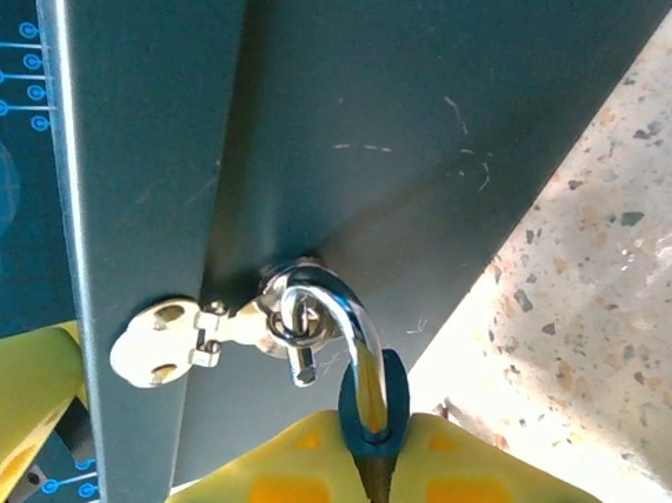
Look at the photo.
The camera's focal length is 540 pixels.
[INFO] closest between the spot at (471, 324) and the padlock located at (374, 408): the padlock located at (374, 408)
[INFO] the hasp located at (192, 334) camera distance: 3.2 in
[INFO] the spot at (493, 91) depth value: 2.7 in
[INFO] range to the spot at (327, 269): 3.2 in
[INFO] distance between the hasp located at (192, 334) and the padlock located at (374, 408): 1.1 in
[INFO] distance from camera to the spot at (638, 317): 3.1 in
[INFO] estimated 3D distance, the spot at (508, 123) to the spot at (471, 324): 2.1 in
